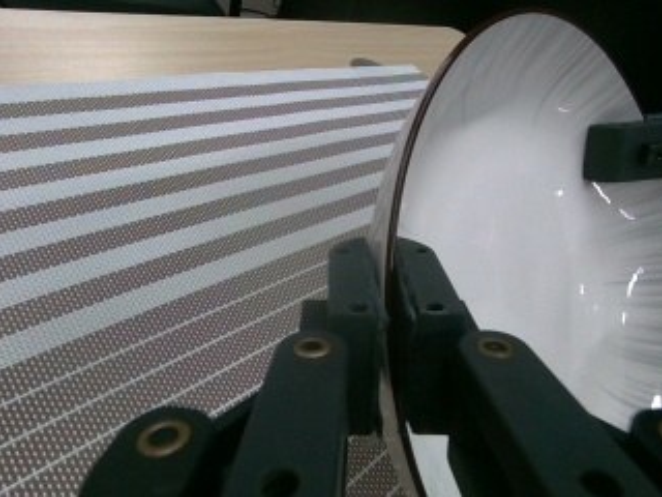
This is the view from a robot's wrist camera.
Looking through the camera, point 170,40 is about 31.5 cm away.
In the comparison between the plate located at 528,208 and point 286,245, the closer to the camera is the plate located at 528,208.
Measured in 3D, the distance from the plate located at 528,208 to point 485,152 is 3.4 cm.
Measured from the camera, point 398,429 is 8.2 cm away.
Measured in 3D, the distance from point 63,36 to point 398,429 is 30.6 cm.
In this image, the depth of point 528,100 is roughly 17.2 cm.
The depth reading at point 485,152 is 17.0 cm.
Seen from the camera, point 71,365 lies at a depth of 16.1 cm.
